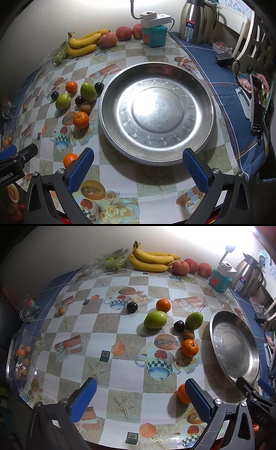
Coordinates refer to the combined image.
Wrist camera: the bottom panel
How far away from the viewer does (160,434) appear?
0.148 metres

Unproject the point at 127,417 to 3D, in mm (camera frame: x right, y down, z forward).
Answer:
(-24, 135, 168)

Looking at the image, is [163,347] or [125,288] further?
[125,288]

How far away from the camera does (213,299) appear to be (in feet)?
0.944

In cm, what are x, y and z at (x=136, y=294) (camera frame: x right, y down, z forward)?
(-1.0, -16.0, 29.2)

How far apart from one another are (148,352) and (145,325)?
0.197 feet

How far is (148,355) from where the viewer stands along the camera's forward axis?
0.712 feet

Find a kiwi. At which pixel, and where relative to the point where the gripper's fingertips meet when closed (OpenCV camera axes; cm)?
[189, 334], offset (10.9, -6.3, 8.3)

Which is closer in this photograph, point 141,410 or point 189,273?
point 141,410

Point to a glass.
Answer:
[28, 310]

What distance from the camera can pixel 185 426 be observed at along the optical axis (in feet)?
0.497

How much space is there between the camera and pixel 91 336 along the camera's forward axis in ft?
0.784

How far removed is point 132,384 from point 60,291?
48.0 cm

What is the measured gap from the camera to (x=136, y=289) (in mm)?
299

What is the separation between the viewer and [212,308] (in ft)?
0.891

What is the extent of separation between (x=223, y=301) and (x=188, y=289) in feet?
0.533

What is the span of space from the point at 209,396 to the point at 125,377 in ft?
0.517

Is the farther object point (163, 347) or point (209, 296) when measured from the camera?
point (209, 296)

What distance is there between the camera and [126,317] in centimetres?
25.7
